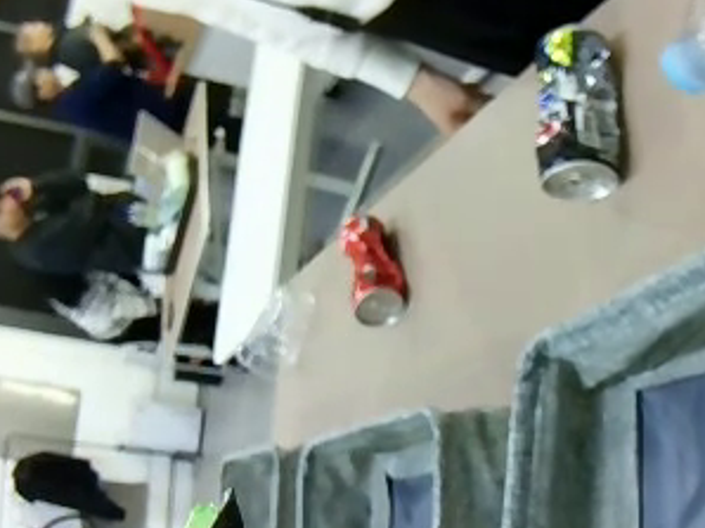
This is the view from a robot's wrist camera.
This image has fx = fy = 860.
[request] Which lies at a shorter distance from the camera: the spot at column 287, row 432 or the spot at column 29, row 481? Tell me briefly.
[reply] Looks like the spot at column 287, row 432.
[request] What is the distance between the camera and the spot at column 684, row 10? Tell me briefly.
[reply] I'd estimate 507 mm.
[request] What is the depth value of the spot at column 457, row 254? Tell me briefly.
[reply] Approximately 762 mm.
[request] How far is the spot at column 339, row 455 from me, looking through this camera? Tell me briefly.
[reply] About 810 mm from the camera.
[request] Distance of the spot at column 701, row 183 from the lens? Tell me briefly.
[reply] About 469 mm.
[request] What's the depth to the spot at column 209, row 181? Tell me briefly.
[reply] It's about 2678 mm away.
